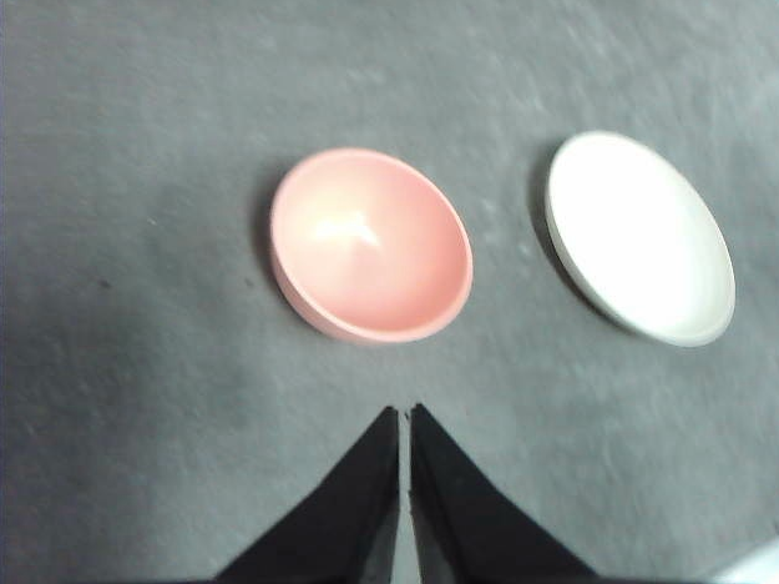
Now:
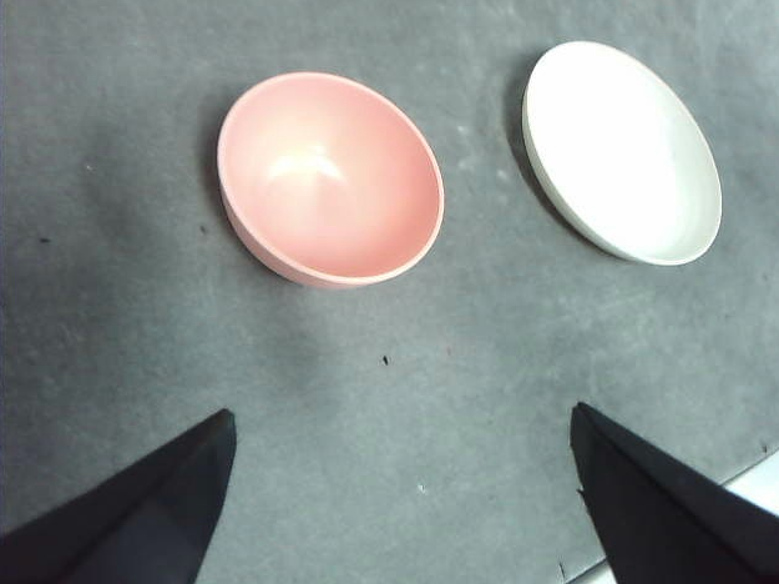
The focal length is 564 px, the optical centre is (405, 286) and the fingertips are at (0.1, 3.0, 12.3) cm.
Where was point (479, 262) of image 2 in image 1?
[499, 329]
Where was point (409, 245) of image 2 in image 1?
[436, 307]
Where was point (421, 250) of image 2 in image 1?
[447, 311]
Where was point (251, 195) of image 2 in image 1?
[296, 254]
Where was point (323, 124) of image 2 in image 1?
[364, 195]
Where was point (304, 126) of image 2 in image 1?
[347, 196]
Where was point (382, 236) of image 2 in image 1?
[411, 298]
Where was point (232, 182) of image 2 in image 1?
[281, 241]
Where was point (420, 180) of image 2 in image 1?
[449, 249]
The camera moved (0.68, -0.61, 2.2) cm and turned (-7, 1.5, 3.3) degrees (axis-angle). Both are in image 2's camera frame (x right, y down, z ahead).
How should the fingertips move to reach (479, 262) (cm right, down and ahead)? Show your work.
Match in image 1: (499, 329)
Lens distortion: small
Corrected for the turn = (499, 329) rotated by (7, -1.5, -3.3) degrees = (484, 255)
Disparity in y = 255 − 262 = -7 px, too small to triangulate
Depth ≈ 38.4 cm
Right of the camera = (x − centre x) × depth / focal length = (479 − 405) × 38.4 / 564 = 5.0 cm
Down from the camera = (y − centre y) × depth / focal length = (262 − 286) × 38.4 / 564 = -1.6 cm
Offset = (right, down, depth) − fingertips = (5.0, -1.6, 38.4) − (0.1, 3.0, 12.3) = (4.9, -4.6, 26.1) cm
Is that point where the fingertips would close? no
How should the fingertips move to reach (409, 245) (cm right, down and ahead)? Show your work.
Match in image 1: (436, 307)
Lens distortion: small
Corrected for the turn = (436, 307) rotated by (7, -1.5, -3.3) degrees = (420, 237)
Disparity in x = 420 − 409 = 11 px
Pixels from centre = 420 − 405 = 15 px
Depth = (focal length × move right − pixels from centre × move ahead) / disparity = (564 × 0.68 − 15 × 2.2) / 11 = (383.52 − 33) / 11 = 350.52 / 11 = 31.9 cm
Right of the camera = (x − centre x) × depth / focal length = (409 − 405) × 31.9 / 564 = 0.2 cm
Down from the camera = (y − centre y) × depth / focal length = (245 − 286) × 31.9 / 564 = -2.3 cm
Offset = (right, down, depth) − fingertips = (0.2, -2.3, 31.9) − (0.1, 3.0, 12.3) = (0.1, -5.3, 19.6) cm
Is that point where the fingertips would close? no
